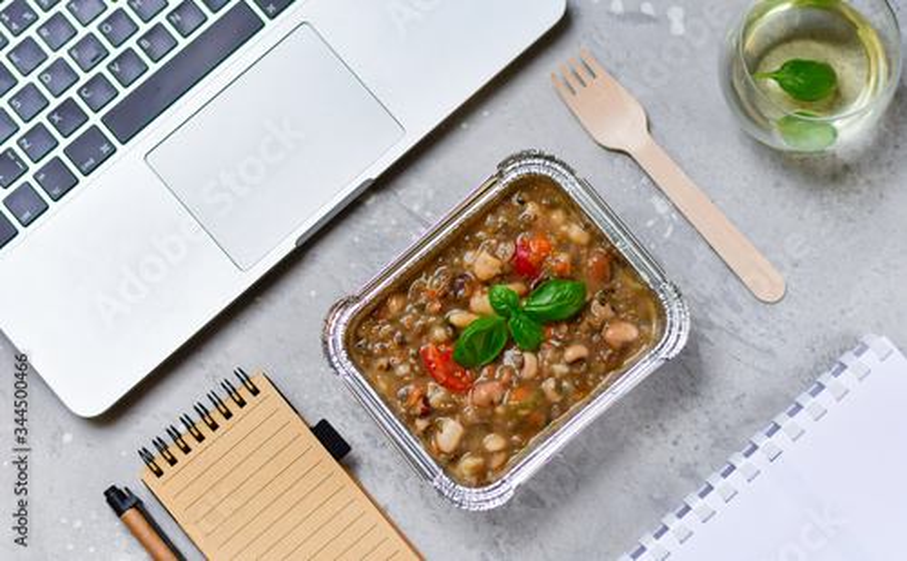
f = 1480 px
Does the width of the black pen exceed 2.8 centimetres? No
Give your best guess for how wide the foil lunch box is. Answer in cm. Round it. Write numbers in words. Twelve centimetres
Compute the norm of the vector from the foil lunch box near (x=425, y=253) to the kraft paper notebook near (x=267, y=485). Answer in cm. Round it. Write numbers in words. Fourteen centimetres
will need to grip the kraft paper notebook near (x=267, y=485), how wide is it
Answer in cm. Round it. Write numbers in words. Eight centimetres
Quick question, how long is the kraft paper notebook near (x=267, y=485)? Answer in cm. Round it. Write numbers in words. Fourteen centimetres
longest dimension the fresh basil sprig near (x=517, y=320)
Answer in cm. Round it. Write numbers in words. Seven centimetres
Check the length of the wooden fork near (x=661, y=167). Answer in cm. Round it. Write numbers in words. Sixteen centimetres
